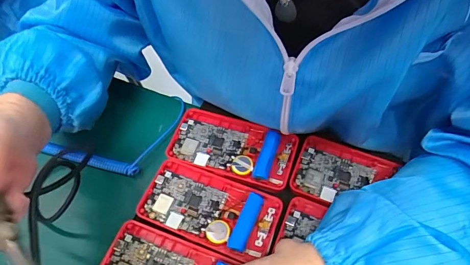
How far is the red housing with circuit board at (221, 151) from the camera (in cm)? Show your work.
Opposite edges: (174, 132), (291, 165)
True size ≈ 12.0 cm
Apparent size = √((291 − 174)² + (165 − 132)²) = 122 px
Focal length ≈ 350 px
Distance from the camera = focal length × true size / apparent size = 350 × 12.0 / 122 = 34.4 cm
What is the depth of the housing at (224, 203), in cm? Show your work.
Opposite edges: (145, 190), (272, 238)
True size ≈ 12.1 cm
Apparent size = √((272 − 145)² + (238 − 190)²) = 136 px
Distance from the camera = focal length × true size / apparent size = 350 × 12.1 / 136 = 31.1 cm
